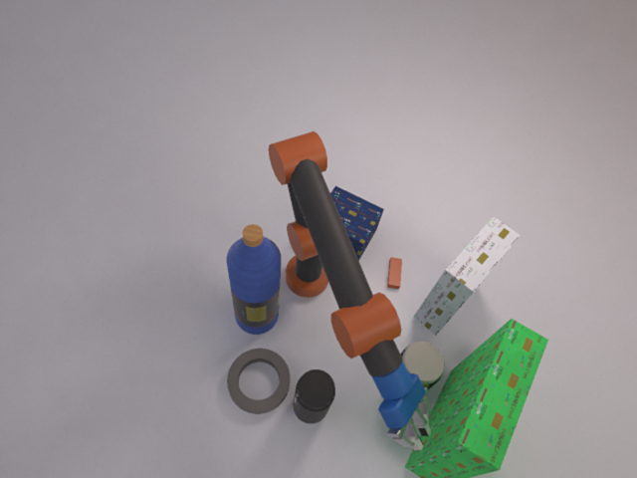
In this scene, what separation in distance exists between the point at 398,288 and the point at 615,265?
0.53 meters

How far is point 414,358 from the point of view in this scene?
0.83 m

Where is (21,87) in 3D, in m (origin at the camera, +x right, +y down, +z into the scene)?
(-0.765, -0.391, 1.232)

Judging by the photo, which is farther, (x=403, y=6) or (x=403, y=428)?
(x=403, y=6)

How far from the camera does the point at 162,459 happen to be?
2.684 ft

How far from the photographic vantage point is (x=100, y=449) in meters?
0.82

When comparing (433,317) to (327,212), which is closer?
(327,212)

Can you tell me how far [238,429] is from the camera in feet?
2.80

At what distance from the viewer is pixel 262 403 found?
85.7 cm

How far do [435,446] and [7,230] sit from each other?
0.95 m

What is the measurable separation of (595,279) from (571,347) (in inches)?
7.53

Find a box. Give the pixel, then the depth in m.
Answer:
(465,274), 0.816 m

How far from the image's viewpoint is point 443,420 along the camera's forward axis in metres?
0.76

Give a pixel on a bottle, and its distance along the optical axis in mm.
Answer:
(255,281), 748 mm

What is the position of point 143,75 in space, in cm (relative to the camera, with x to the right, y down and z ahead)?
(-47.3, -44.3, 129.4)

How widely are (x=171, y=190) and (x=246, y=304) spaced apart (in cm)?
42.1

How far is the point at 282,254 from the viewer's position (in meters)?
1.05

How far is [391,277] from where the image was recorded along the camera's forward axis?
1.02 m

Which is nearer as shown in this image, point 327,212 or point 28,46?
point 327,212
